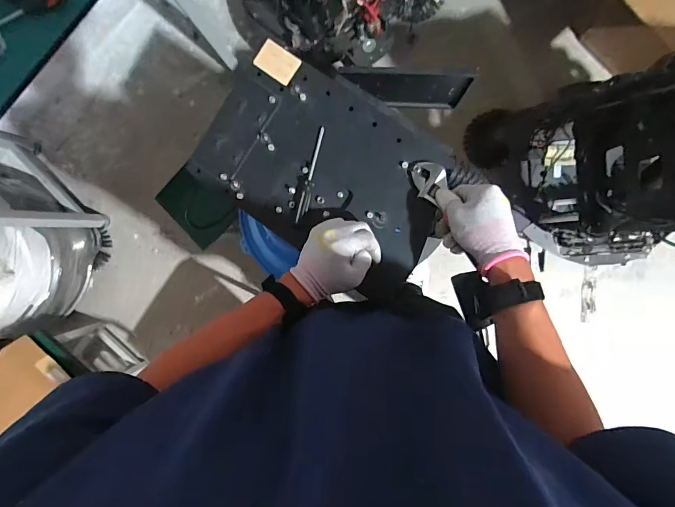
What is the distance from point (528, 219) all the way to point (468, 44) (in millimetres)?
746

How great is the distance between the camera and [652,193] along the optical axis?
77.8 centimetres

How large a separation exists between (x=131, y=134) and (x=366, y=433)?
165.8 cm

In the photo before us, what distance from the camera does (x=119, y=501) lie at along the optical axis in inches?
8.60

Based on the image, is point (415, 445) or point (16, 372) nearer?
point (415, 445)

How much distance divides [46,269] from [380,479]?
1.506m

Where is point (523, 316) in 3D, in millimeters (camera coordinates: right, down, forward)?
(196, 67, 398)

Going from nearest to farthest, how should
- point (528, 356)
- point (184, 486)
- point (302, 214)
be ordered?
point (184, 486) → point (528, 356) → point (302, 214)

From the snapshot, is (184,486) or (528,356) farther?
(528,356)

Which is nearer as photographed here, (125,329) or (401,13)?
(401,13)

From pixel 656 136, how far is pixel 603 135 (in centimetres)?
13.0

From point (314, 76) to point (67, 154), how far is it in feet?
5.038

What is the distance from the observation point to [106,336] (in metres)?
1.470

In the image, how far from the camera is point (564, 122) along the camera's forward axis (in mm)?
1088

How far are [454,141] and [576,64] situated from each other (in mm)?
475

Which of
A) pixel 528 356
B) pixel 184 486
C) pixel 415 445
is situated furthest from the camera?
pixel 528 356

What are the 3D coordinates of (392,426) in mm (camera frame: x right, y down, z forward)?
(50, 156, 334)

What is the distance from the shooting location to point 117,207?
155.6cm

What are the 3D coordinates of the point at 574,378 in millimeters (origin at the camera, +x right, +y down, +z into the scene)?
(235, 124, 375)

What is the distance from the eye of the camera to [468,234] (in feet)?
1.426

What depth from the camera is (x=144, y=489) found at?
23.3 cm

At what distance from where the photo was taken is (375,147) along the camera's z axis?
0.523 metres

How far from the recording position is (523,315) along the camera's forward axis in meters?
0.398
